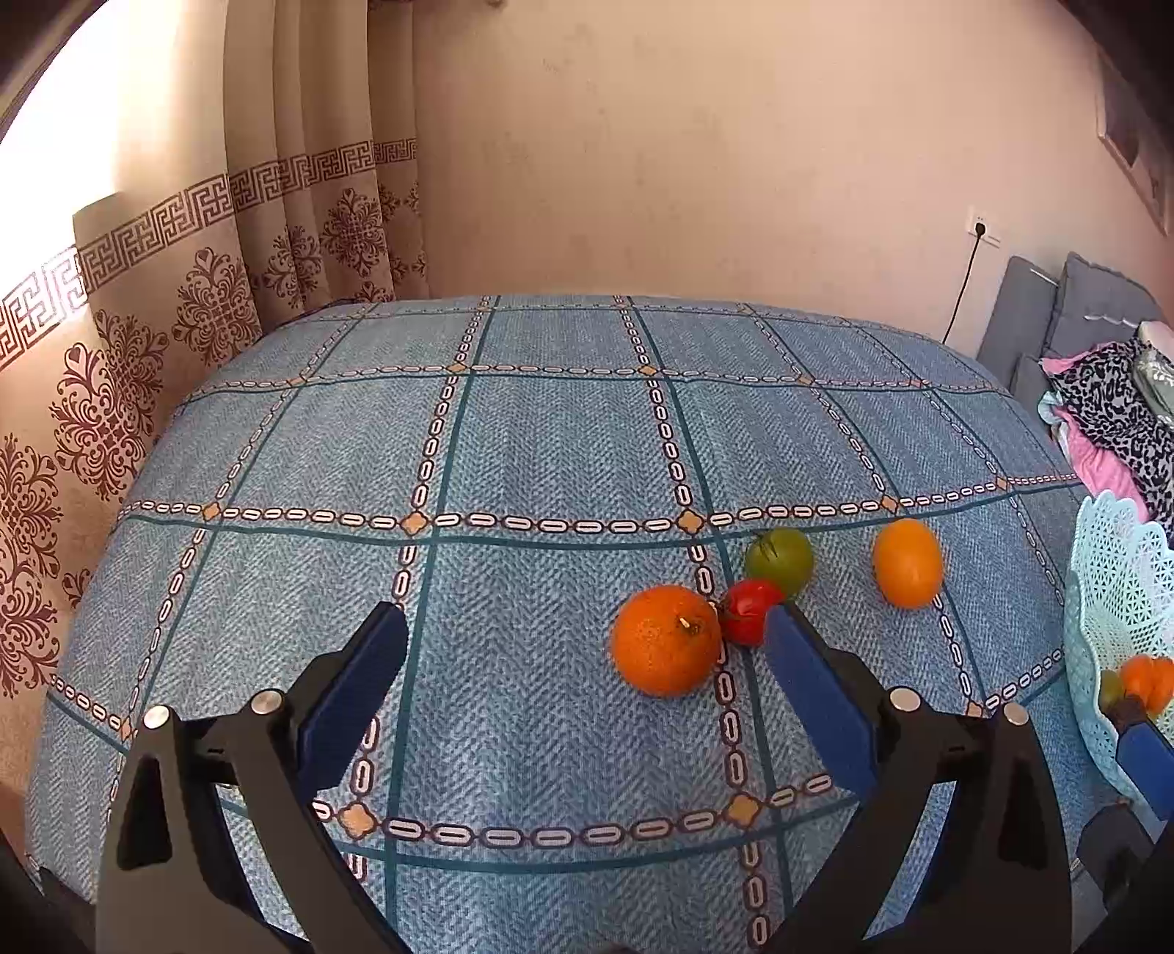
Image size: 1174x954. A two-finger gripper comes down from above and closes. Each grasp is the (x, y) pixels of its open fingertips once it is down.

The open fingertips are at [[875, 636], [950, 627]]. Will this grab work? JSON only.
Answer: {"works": false, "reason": "misses"}

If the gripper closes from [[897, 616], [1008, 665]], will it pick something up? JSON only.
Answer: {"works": false, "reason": "slips"}

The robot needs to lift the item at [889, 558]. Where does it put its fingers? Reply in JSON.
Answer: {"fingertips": [[831, 539], [958, 602]]}

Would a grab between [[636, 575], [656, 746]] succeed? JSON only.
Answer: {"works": true}

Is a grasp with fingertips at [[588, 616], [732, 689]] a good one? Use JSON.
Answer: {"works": true}

